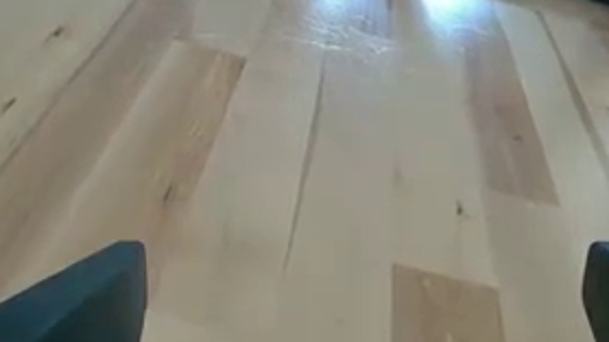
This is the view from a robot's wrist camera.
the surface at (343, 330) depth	0.26 m
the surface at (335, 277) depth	0.28 m
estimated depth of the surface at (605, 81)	0.51 m
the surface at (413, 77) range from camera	0.44 m
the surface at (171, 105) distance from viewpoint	0.35 m
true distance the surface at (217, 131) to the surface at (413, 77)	0.15 m
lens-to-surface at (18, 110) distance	0.32 m
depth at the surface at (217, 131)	0.34 m
